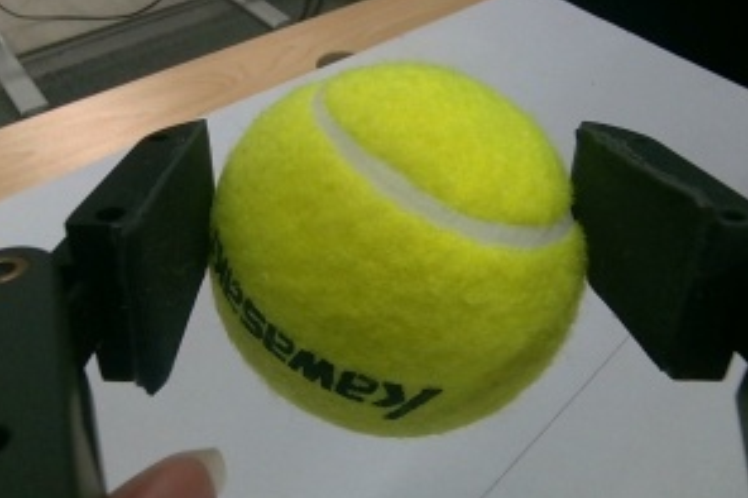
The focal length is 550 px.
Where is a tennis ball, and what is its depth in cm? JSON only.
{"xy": [398, 264], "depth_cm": 7.4}
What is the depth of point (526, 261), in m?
0.080
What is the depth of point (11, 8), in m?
1.786
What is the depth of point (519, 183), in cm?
8.4
